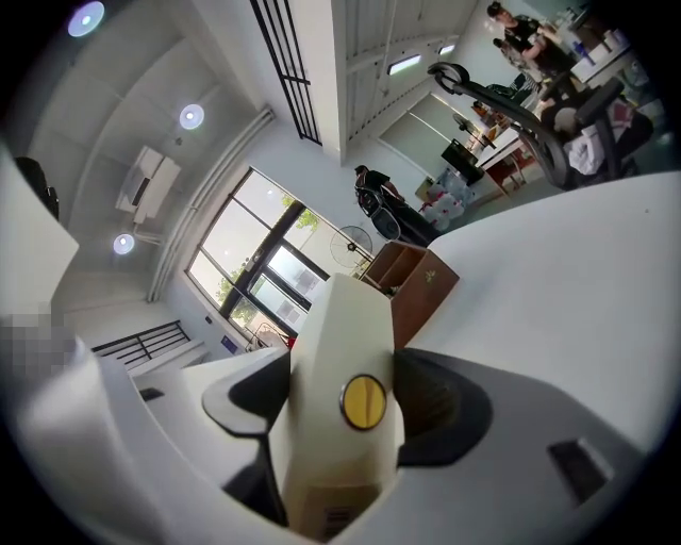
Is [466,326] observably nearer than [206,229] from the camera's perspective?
Yes

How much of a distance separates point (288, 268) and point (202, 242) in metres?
2.757

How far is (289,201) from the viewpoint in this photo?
139.30 inches

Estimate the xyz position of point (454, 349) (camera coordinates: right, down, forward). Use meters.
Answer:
(0.129, 0.093, 0.145)

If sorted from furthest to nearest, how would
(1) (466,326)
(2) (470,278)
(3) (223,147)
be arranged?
(3) (223,147)
(2) (470,278)
(1) (466,326)

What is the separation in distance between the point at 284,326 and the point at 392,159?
4622 millimetres

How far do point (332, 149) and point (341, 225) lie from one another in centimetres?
157.2

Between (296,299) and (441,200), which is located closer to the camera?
(441,200)

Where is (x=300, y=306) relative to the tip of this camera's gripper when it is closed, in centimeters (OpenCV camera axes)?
(-90.8, 83.7, 344.4)

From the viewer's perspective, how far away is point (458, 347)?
14.3cm

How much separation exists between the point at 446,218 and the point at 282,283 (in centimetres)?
356.5

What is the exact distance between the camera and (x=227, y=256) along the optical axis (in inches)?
141.61

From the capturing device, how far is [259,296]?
3587 mm

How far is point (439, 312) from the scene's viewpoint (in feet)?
0.704

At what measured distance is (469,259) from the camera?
22.7cm

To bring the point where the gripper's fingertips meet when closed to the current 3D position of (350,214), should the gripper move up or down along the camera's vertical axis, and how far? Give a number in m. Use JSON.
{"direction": "up", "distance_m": 1.149}

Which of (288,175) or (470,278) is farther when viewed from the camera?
(288,175)

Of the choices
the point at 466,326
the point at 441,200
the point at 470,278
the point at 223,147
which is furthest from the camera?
the point at 223,147

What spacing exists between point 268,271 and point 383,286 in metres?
3.729

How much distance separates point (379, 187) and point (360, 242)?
1326 millimetres

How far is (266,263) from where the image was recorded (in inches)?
140.09

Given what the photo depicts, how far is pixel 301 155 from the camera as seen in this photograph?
10.551 ft

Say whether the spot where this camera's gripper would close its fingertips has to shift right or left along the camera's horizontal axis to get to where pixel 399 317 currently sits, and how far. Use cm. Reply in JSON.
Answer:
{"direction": "right", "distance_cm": 9.9}

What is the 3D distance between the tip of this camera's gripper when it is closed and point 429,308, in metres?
0.192

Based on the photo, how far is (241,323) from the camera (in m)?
3.592

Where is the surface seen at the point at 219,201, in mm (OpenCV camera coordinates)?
(-3170, -1726, 3430)

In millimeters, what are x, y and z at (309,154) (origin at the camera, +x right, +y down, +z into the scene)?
(-723, -2600, 3206)
